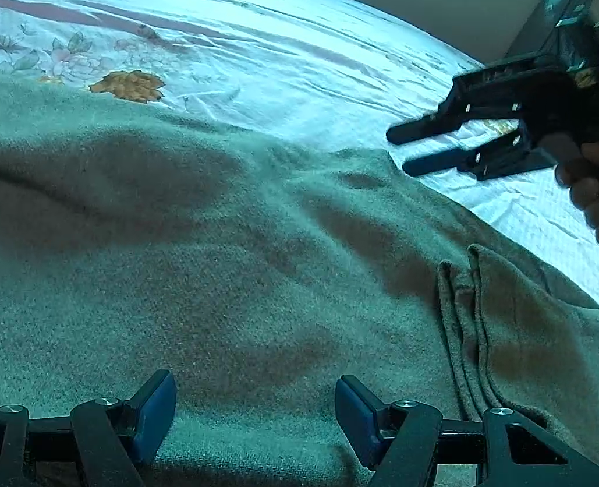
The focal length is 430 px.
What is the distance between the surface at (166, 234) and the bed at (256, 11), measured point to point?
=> It's about 20.8 inches.
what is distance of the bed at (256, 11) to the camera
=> Looks like 22.8 inches.
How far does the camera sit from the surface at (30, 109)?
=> It's about 7.2 inches away.
